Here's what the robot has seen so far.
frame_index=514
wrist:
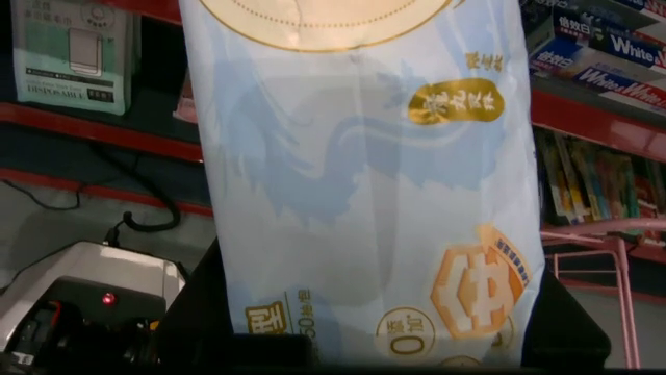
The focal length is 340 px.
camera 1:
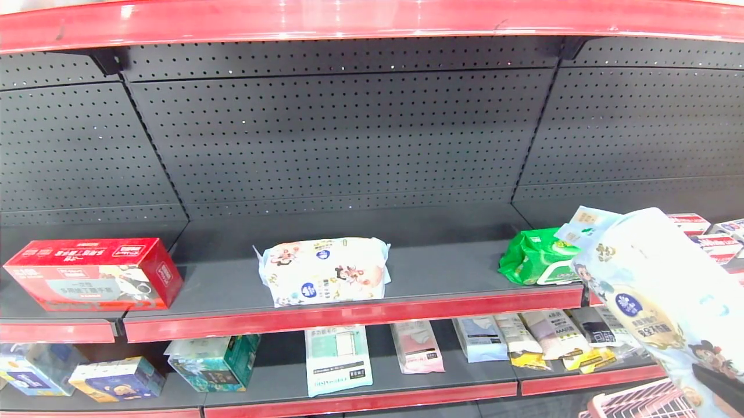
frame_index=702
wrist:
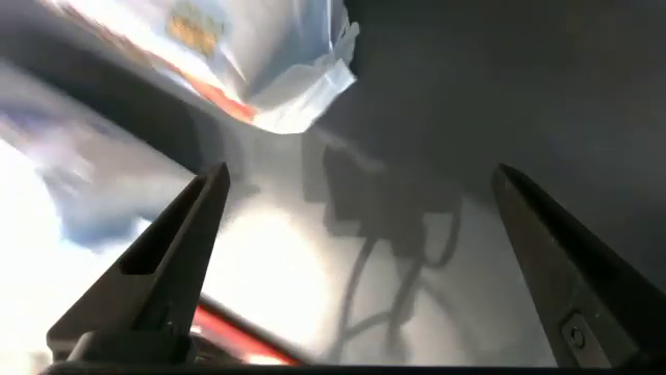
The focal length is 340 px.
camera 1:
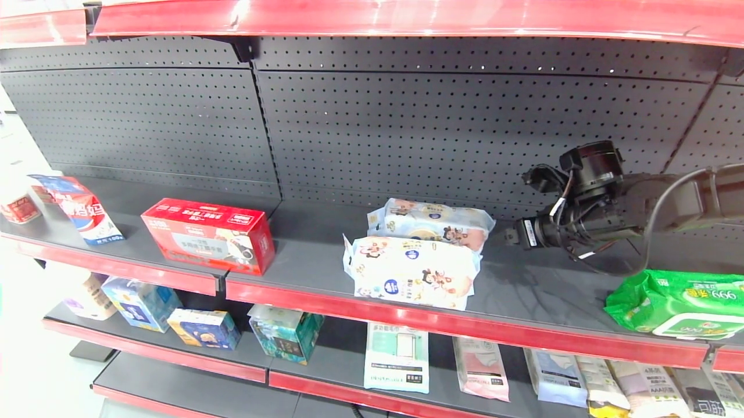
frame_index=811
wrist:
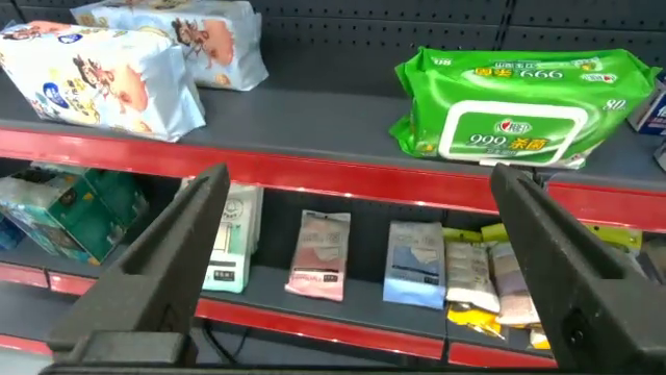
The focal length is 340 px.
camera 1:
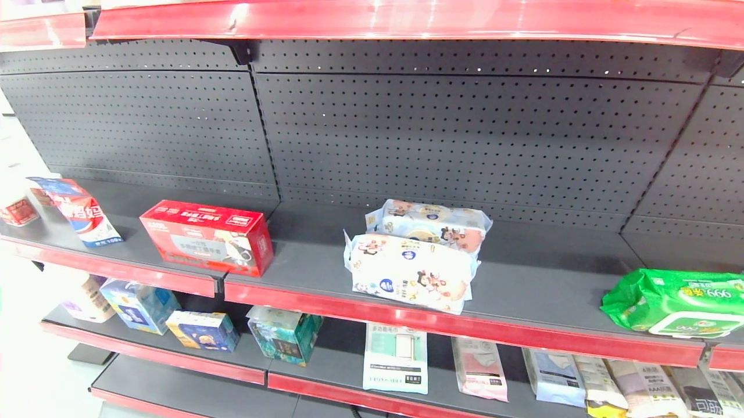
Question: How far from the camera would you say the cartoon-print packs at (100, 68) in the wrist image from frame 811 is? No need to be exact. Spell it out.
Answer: thirty-five centimetres

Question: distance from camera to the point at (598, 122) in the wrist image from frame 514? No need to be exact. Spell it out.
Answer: forty centimetres

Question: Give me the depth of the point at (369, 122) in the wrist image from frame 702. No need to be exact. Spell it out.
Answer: twenty-one centimetres

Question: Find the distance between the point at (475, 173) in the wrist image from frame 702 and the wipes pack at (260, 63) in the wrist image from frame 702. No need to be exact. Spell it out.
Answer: fourteen centimetres

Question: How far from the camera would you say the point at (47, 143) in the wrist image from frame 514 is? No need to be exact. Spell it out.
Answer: ninety-eight centimetres

